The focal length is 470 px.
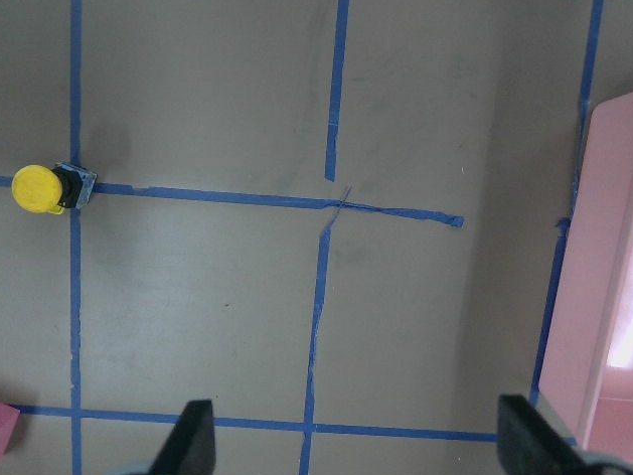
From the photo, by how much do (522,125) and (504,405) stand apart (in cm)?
37.1

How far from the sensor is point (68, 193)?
1.289 ft

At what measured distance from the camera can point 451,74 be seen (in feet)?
1.434

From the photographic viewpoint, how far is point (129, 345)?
18.60 inches

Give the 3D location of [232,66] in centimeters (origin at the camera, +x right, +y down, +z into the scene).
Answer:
(-7.7, -15.8, 43.2)

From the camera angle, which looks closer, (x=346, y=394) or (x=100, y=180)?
(x=100, y=180)

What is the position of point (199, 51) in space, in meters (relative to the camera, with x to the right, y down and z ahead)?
(-0.107, -0.171, 0.430)

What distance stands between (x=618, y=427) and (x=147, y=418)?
1.537 feet

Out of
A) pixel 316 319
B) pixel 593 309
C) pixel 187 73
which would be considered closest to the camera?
pixel 593 309

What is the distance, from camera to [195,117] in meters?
0.439

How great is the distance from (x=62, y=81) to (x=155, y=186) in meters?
0.126

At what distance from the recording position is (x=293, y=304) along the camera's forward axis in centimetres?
46.9

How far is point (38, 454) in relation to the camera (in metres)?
0.490

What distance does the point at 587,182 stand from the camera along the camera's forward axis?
438mm

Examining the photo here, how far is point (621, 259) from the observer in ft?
1.218

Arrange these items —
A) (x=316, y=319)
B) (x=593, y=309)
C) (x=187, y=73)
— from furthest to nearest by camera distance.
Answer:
(x=316, y=319), (x=187, y=73), (x=593, y=309)

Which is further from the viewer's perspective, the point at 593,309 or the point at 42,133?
the point at 42,133

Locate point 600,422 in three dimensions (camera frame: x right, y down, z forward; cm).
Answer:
(27.6, 18.0, 45.0)

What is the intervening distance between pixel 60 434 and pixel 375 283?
0.365 m

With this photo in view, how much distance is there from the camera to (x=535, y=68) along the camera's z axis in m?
0.438

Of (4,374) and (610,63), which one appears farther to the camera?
(4,374)

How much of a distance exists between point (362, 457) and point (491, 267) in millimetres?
242

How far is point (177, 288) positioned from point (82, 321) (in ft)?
0.338
